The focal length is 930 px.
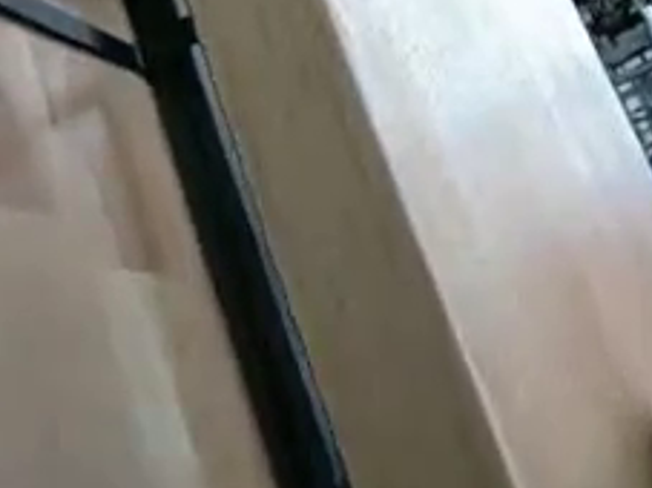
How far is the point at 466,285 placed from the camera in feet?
0.221

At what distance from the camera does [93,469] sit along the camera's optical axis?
0.748 feet

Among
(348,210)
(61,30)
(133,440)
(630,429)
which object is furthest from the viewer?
(61,30)

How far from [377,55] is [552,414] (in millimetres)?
31

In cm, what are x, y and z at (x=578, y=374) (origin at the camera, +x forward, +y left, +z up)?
(8.0, -2.2, -1.2)

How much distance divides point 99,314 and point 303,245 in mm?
197

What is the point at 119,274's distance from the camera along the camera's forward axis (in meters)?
0.269

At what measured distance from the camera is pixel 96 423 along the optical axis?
0.774 ft

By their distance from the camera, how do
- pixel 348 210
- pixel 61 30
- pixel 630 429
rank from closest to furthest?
pixel 348 210
pixel 630 429
pixel 61 30

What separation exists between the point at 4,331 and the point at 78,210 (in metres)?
0.051

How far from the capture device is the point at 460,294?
6.6cm

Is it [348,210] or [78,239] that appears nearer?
[348,210]

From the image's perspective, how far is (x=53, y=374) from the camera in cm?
23.2

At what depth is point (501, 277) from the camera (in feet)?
0.246

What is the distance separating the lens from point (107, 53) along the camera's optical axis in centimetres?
31.5

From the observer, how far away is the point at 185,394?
0.876 ft

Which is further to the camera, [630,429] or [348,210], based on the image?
[630,429]

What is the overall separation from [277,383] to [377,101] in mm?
245

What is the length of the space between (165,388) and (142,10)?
0.486 feet

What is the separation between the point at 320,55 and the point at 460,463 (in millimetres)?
30

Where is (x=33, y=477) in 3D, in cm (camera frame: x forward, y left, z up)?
(21.4, 6.2, -5.1)

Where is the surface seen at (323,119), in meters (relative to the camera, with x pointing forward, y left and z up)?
(0.068, 0.000, 0.009)

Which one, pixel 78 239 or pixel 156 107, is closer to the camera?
pixel 78 239
